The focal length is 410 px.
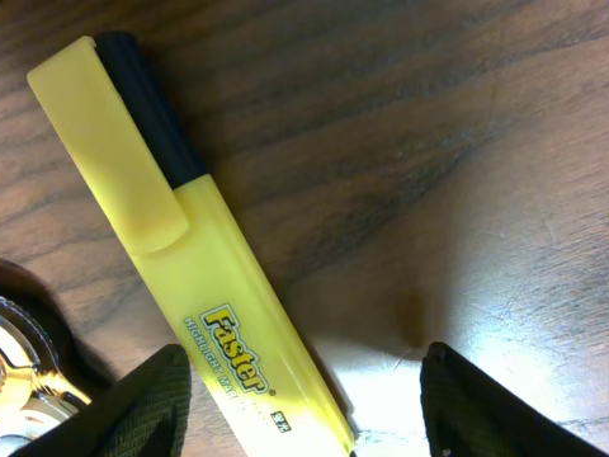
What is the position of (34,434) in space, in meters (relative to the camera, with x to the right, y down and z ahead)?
(-0.073, 0.056, 0.111)

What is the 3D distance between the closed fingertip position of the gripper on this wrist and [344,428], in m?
0.024

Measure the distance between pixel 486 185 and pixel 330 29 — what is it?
0.048 metres

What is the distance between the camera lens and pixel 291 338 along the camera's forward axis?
0.101 m

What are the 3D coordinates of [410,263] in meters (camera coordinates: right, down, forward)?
(0.025, 0.008, 0.097)

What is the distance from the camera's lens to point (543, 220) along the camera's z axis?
9.1 centimetres

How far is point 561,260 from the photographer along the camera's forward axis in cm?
9.3

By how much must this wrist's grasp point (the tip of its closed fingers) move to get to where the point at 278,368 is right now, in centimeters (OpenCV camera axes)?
(-0.6, 0.0, 0.5)

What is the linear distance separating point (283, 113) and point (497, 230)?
55 mm

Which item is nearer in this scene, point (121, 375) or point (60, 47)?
point (60, 47)

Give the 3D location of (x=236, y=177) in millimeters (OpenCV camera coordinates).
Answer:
(-16, -12, 97)

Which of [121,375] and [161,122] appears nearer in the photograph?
[161,122]

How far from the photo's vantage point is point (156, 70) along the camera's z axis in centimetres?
9.3

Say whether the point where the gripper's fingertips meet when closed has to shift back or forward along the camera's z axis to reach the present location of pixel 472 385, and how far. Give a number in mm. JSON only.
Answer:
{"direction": "back", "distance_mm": 21}

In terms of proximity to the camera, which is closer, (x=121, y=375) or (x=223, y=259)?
(x=223, y=259)

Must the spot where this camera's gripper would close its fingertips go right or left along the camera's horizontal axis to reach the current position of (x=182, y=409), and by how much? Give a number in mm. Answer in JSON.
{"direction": "left", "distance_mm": 27}

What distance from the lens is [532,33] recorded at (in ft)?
0.268

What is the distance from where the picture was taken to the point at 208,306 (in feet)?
0.320

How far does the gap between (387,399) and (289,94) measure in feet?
0.263

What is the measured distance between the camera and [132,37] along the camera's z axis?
88mm

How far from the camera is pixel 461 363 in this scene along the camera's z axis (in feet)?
0.274

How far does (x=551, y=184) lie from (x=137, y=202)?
9.1 cm

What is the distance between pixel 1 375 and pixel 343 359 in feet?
0.292

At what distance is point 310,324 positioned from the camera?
0.105 metres
